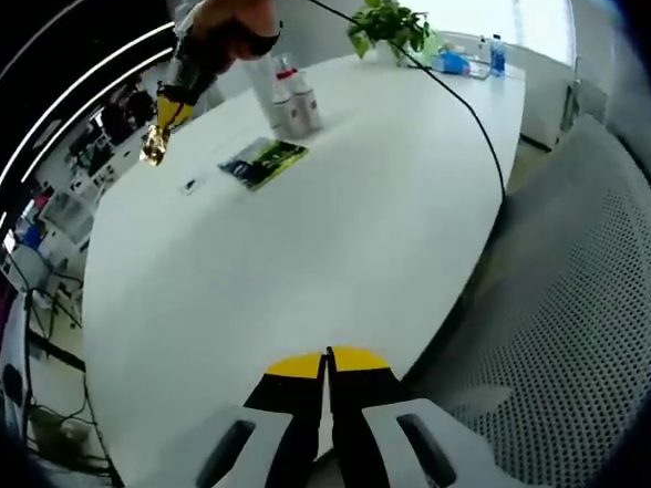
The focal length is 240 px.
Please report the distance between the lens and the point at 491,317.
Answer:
Roughly 15.2cm from the viewpoint.
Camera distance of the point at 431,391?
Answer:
13.6cm.
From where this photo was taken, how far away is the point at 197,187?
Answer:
It's 38.6cm away.
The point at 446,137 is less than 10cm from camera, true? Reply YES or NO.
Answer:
NO
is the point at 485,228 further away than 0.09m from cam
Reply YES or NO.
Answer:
YES
